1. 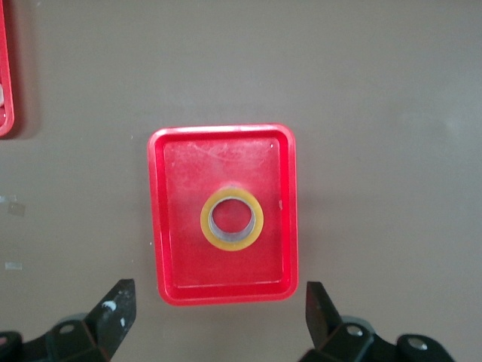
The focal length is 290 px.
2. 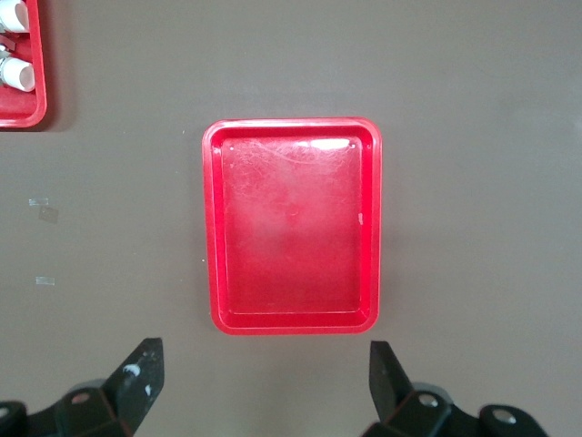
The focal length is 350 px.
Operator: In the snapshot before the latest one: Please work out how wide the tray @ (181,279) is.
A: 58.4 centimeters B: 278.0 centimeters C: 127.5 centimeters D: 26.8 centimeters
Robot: D: 26.8 centimeters
